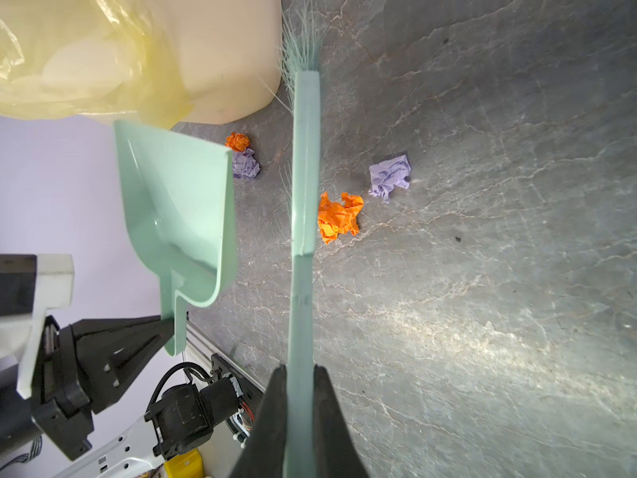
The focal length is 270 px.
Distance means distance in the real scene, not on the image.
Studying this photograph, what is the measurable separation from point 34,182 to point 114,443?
498 millimetres

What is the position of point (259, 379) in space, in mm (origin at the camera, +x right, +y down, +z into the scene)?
(-102, 223, 458)

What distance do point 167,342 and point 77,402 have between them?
0.082 m

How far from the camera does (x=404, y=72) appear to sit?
8.67 inches

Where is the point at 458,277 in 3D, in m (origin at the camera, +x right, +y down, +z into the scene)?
(0.107, 0.027, 0.217)

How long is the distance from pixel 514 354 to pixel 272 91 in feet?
1.089

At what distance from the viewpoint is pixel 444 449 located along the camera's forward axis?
0.246 m

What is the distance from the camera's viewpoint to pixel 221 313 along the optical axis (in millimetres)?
532

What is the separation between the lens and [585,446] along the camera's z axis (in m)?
0.182

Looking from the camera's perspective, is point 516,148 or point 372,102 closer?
point 516,148

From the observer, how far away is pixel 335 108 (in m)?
0.271

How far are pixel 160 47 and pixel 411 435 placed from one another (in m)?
0.392

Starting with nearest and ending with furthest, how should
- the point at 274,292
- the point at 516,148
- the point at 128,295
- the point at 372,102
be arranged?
the point at 516,148 < the point at 372,102 < the point at 274,292 < the point at 128,295

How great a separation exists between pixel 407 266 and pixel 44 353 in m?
0.308

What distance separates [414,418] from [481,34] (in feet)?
0.966

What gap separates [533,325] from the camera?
0.190 metres

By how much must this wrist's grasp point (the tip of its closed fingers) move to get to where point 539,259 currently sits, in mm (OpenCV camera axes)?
(148, -36, 87)

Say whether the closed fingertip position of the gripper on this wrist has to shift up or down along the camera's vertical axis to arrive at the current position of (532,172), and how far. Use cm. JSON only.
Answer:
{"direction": "up", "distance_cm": 8.7}

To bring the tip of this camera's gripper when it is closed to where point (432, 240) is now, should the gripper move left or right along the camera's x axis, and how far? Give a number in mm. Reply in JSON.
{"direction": "right", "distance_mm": 100}

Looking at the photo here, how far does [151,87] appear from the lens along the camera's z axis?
0.729 ft

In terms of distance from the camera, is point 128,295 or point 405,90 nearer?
point 405,90

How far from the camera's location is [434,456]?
0.254 meters

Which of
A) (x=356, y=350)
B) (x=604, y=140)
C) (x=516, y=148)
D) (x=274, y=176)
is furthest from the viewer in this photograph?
(x=274, y=176)

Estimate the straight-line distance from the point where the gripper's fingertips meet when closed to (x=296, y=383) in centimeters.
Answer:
1.5

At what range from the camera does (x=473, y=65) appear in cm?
18.9

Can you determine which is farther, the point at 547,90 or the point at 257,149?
the point at 257,149

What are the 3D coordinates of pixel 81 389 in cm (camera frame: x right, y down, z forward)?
(-17.5, 10.4, 18.7)
